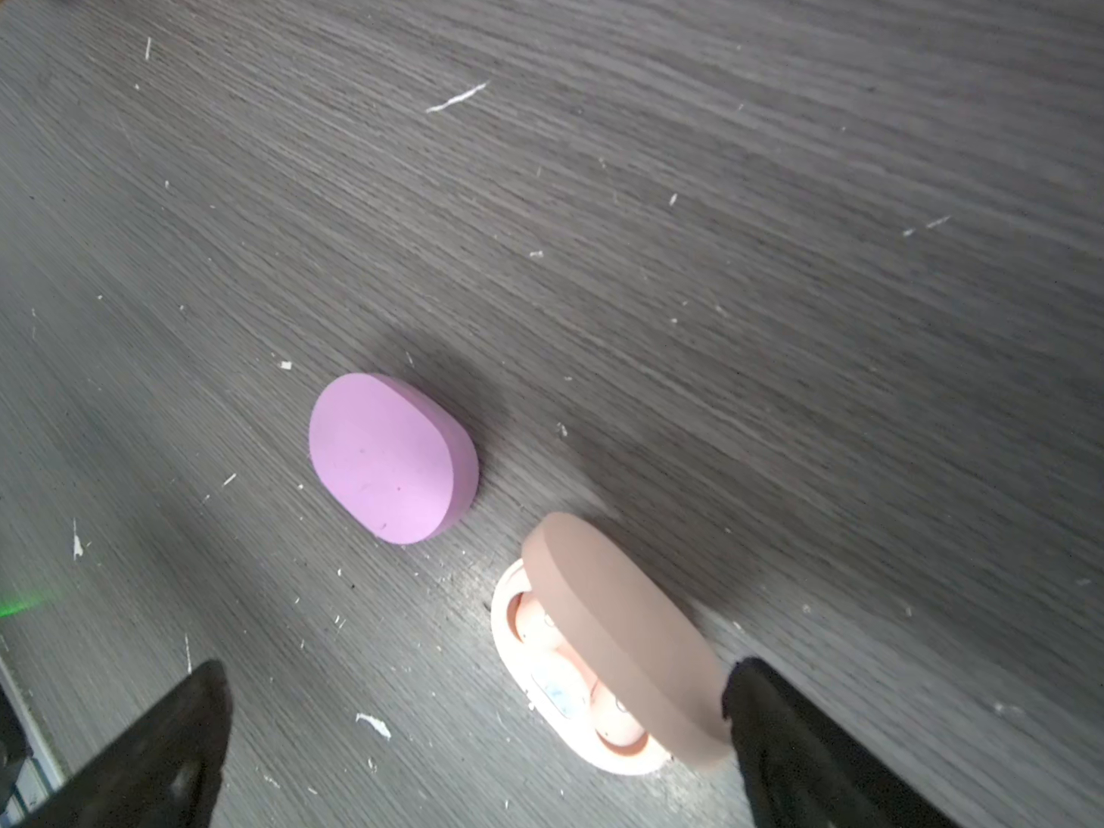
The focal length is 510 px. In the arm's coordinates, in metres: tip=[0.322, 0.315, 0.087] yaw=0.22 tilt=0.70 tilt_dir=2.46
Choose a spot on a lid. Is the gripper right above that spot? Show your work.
Lid: pixel (614, 614)
Where the gripper would land: (585, 581)
Gap right in the picture ≈ 0.020 m
Gap up in the picture ≈ 0.008 m, ignoring height (the point only appears below the landing spot because of the viewpoint)
Picture right, in the arm's axes = (cos(yaw), sin(yaw)) = (cos(0.22), sin(0.22)) = (0.976, 0.218)
Picture up, in the arm's axes = (-sin(yaw), cos(yaw)) = (-0.218, 0.976)
Move = gap right * picture right + gap up * picture up = 0.020 * (0.976, 0.218) + 0.008 * (-0.218, 0.976) = (0.018, 0.012) m
Target = tip + move = (0.322, 0.315) + (0.018, 0.012) = (0.340, 0.327) m
Length of the move = sqrt(0.018^2 + 0.012^2) = 0.022 m
Lined up (within 0.02 m)? 0.022 >= 0.02, so no
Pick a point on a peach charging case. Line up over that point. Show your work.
Peach charging case: pixel (619, 671)
Where the gripper would land: (585, 581)
Gap right in the picture ≈ 0.021 m
Gap up in the picture ≈ -0.001 m
Picture right, in the arm's axes = (cos(yaw), sin(yaw)) = (cos(0.22), sin(0.22)) = (0.976, 0.218)
Picture up, in the arm's axes = (-sin(yaw), cos(yaw)) = (-0.218, 0.976)
Move = gap right * picture right + gap up * picture up = 0.021 * (0.976, 0.218) + (-0.001) * (-0.218, 0.976) = (0.021, 0.004) m
Target = tip + move = (0.322, 0.315) + (0.021, 0.004) = (0.343, 0.319) m
Length of the move = sqrt(0.021^2 + 0.004^2) = 0.021 m
Lined up to begin with (within 0.02 m)? 0.021 >= 0.02, so no
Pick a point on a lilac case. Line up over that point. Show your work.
Lilac case: pixel (392, 454)
Where the gripper would land: (585, 581)
Gap right in the picture ≈ -0.051 m
Gap up in the picture ≈ 0.037 m
Picture right, in the arm's axes = (cos(yaw), sin(yaw)) = (cos(0.22), sin(0.22)) = (0.976, 0.218)
Picture up, in the arm's axes = (-sin(yaw), cos(yaw)) = (-0.218, 0.976)
Move = gap right * picture right + gap up * picture up = -0.051 * (0.976, 0.218) + 0.037 * (-0.218, 0.976) = (-0.058, 0.025) m
Target = tip + move = (0.322, 0.315) + (-0.058, 0.025) = (0.264, 0.340) m
Length of the move = sqrt((-0.058)^2 + 0.025^2) = 0.063 m
Lined up to begin with (within 0.02 m)? 0.063 >= 0.02, so no
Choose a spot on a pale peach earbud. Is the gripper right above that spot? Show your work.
Pale peach earbud: pixel (609, 725)
Where the gripper would land: (585, 581)
Gap right in the picture ≈ 0.011 m
Gap up in the picture ≈ -0.028 m
Picture right, in the arm's axes = (cos(yaw), sin(yaw)) = (cos(0.22), sin(0.22)) = (0.976, 0.218)
Picture up, in the arm's axes = (-sin(yaw), cos(yaw)) = (-0.218, 0.976)
Move = gap right * picture right + gap up * picture up = 0.011 * (0.976, 0.218) + (-0.028) * (-0.218, 0.976) = (0.017, -0.025) m
Target = tip + move = (0.322, 0.315) + (0.017, -0.025) = (0.339, 0.290) m
Length of the move = sqrt(0.017^2 + (-0.025)^2) = 0.030 m
Lined up (within 0.02 m)? 0.030 >= 0.02, so no
